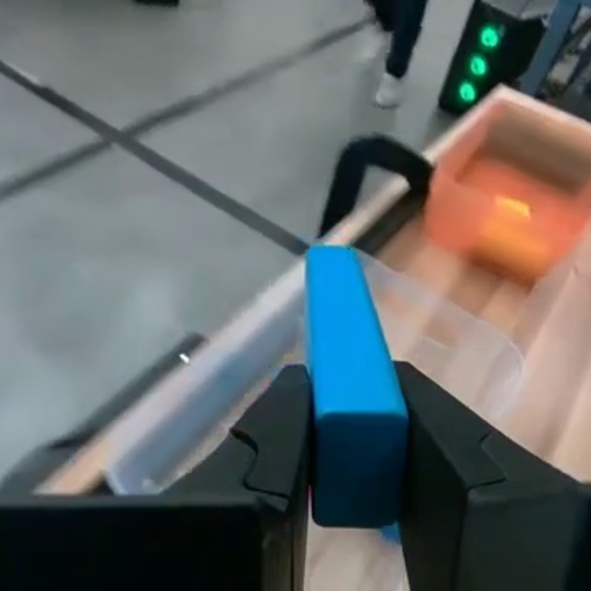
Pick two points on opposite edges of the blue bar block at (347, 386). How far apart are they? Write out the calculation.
Real span ≈ 1.4 cm
Endpoints: (312, 388), (397, 384)
Span in the image = √((397 - 312)² + (388 - 384)²) = 85 px
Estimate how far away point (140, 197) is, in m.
1.815
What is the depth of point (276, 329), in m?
0.334
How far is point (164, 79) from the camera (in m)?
2.387
